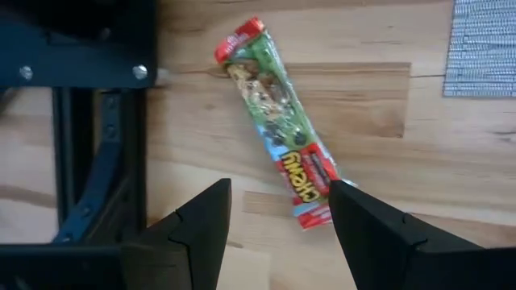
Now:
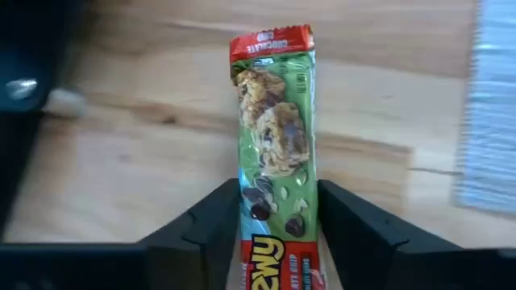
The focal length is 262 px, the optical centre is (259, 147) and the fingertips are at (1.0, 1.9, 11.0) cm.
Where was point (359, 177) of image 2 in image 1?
[373, 90]
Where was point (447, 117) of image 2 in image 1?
[436, 34]
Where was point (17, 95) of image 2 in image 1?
[141, 76]
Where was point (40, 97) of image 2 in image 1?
[151, 75]
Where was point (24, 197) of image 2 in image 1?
[149, 144]
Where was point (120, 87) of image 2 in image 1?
[194, 57]
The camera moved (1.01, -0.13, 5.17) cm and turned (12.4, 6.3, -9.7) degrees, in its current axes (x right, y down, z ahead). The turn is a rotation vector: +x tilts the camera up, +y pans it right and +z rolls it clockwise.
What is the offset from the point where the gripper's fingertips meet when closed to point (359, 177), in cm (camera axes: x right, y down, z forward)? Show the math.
Same point in image 1: (373, 90)
Lens distortion: small
With the camera's turn undone = (373, 90) rotated by (-12.4, -6.3, 9.7) degrees = (342, 165)
Parallax in x = 342 - 359 = -17 px
Pixels from centre = 342 - 259 = 83 px
Depth = (focal length · move right - pixels from centre · move ahead) / parallax = (262 · 1.01 - 83 · 5.17) / (-17) = (264.62 - 429.11) / (-17) = -164.49 / (-17) = 9.7 cm
Right of the camera = (x - centre x) · depth / focal length = (359 - 259) · 9.7 / 262 = 3.7 cm
Down from the camera = (y - centre y) · depth / focal length = (177 - 147) · 9.7 / 262 = 1.1 cm
From the fingertips = (right, down, depth) - fingertips = (3.7, 1.1, 9.7) - (1.0, 1.9, 11.0) = (2.7, -0.8, -1.3) cm
If I closed now, would that point be between the fingertips? maybe
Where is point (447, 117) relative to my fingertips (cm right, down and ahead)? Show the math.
Same point in image 1: (436, 34)
Lens distortion: small
With the camera's turn undone = (436, 34) rotated by (-12.4, -6.3, 9.7) degrees = (399, 126)
Parallax in x = 399 - 447 = -48 px
Pixels from centre = 399 - 259 = 140 px
Depth = (focal length · move right - pixels from centre · move ahead) / parallax = (262 · 1.01 - 140 · 5.17) / (-48) = (264.62 - 723.8) / (-48) = -459.18 / (-48) = 9.6 cm
Right of the camera = (x - centre x) · depth / focal length = (447 - 259) · 9.6 / 262 = 6.9 cm
Down from the camera = (y - centre y) · depth / focal length = (117 - 147) · 9.6 / 262 = -1.1 cm
From the fingertips = (right, down, depth) - fingertips = (6.9, -1.1, 9.6) - (1.0, 1.9, 11.0) = (5.9, -3.0, -1.4) cm
If I closed now, would that point be between the fingertips? no
